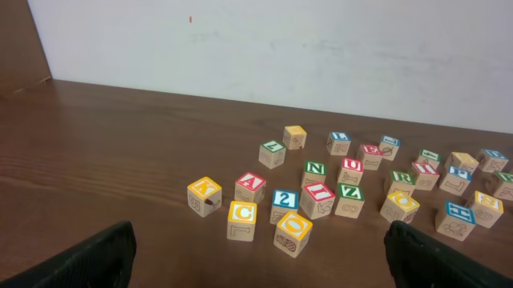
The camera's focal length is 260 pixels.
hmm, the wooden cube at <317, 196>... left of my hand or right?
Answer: Right.
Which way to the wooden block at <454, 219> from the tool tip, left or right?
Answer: Right.
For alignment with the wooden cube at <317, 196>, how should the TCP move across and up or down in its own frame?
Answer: Right: 72 mm, down: 122 mm.
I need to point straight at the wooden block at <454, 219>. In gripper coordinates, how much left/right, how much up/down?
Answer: Right: 233 mm, down: 142 mm.
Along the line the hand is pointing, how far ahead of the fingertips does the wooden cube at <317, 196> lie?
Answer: 183 mm.
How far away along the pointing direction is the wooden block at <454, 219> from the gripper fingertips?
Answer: 165 mm.
